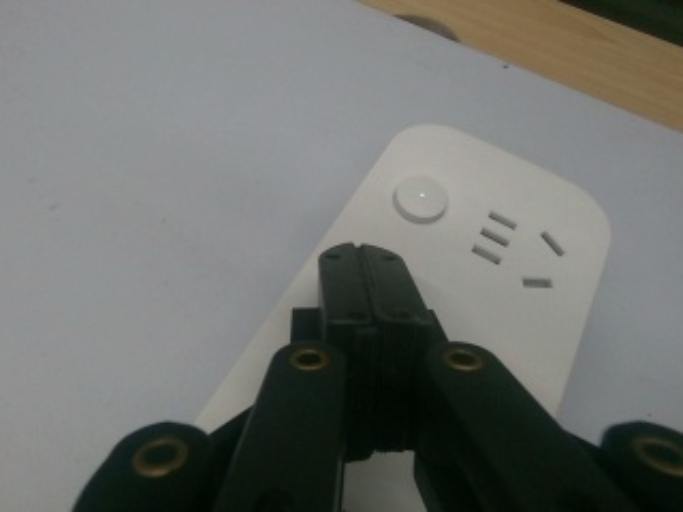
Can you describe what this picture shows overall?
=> A black gripper with its jaws closed reaches over a white power strip with rounded corners. The strip has a round button and a set of socket slots, and it lies on a pale, plain surface. A strip of light wood-coloured material runs across the top right corner.
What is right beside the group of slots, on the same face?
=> A round white button is next to the slots.
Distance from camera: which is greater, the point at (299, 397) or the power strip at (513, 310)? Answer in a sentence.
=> Of the pair the point at (299, 397) and the power strip at (513, 310), the one farther out is the power strip at (513, 310).
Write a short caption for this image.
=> Black gripper above a white power strip
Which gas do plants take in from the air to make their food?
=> Carbon dioxide
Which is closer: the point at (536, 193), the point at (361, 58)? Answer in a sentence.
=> In the depth comparison of the point at (536, 193) and the point at (361, 58), the closer one is the point at (536, 193).
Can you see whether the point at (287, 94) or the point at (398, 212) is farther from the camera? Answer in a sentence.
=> Of the point at (287, 94) and the point at (398, 212), the one with the larger depth is the point at (287, 94).
